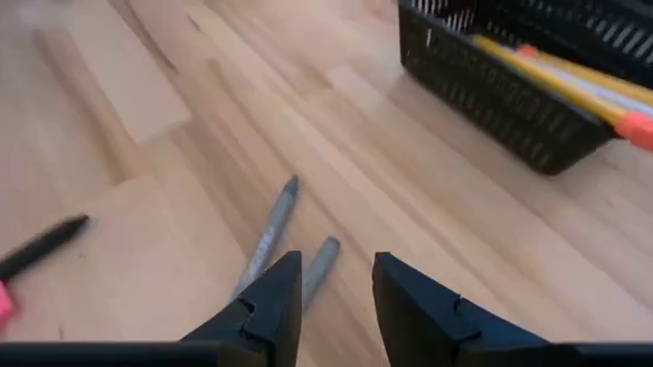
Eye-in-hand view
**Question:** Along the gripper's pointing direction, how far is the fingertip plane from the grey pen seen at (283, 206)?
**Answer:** 9.2 cm

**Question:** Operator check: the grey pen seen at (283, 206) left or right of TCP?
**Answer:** Left

